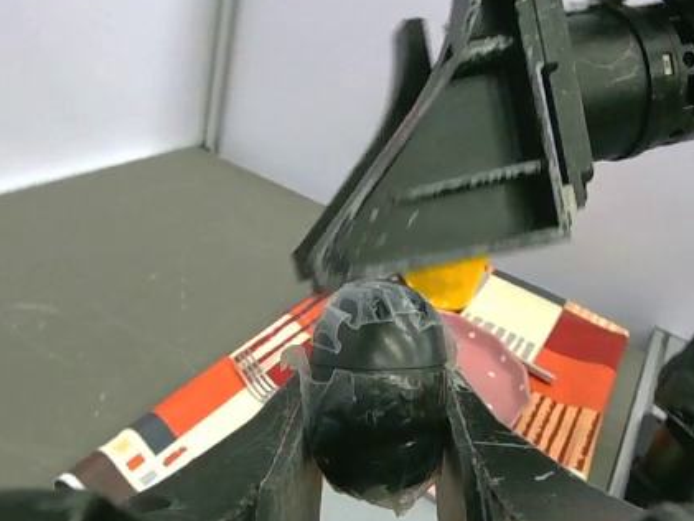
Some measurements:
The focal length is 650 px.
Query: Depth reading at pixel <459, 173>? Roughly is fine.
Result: 205mm
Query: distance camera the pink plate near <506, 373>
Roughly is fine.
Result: 623mm
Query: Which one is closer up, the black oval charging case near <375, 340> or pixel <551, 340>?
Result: The black oval charging case near <375, 340>
